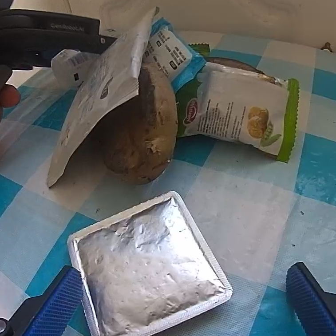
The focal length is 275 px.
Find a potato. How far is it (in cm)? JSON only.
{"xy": [143, 131], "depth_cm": 13.4}
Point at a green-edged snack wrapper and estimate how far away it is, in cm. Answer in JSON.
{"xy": [243, 113], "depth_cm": 15.3}
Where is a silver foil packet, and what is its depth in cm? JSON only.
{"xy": [147, 271], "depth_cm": 11.8}
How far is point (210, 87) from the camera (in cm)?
15.7
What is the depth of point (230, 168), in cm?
16.1
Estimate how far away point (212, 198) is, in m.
0.149
